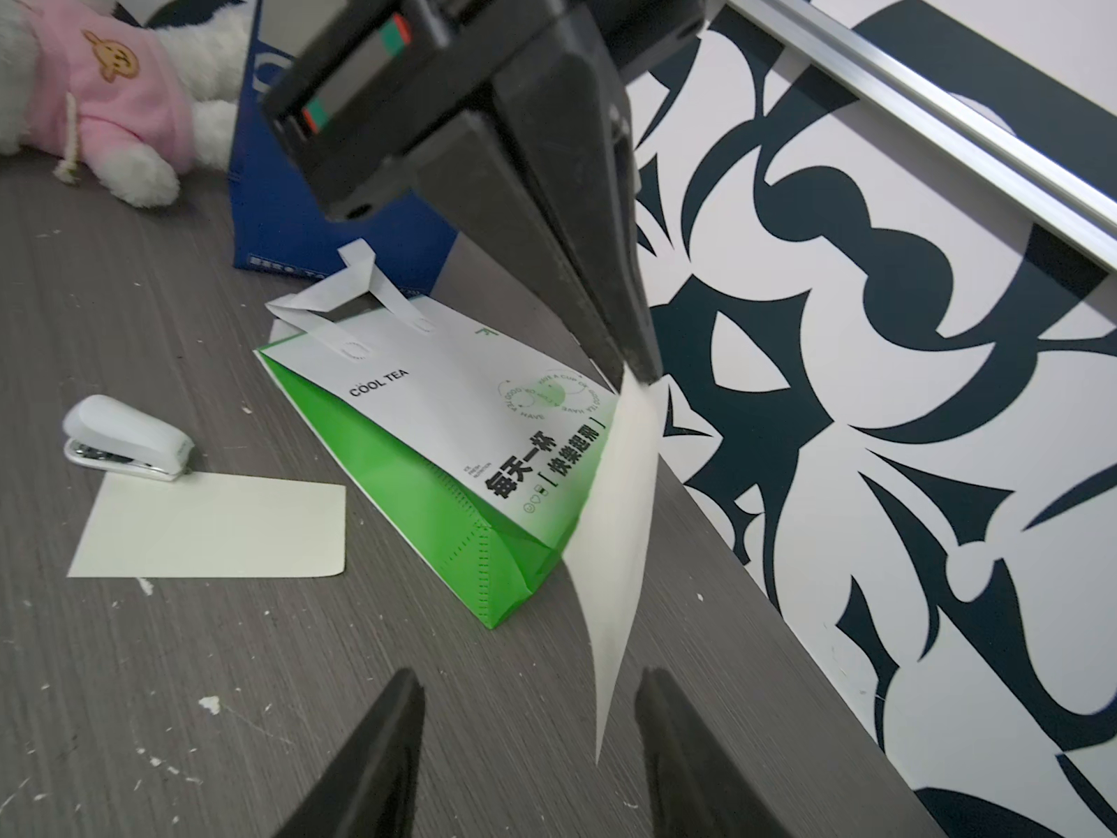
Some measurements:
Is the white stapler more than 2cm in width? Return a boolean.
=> true
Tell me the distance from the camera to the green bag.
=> roughly 36.3cm
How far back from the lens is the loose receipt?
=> roughly 29.5cm
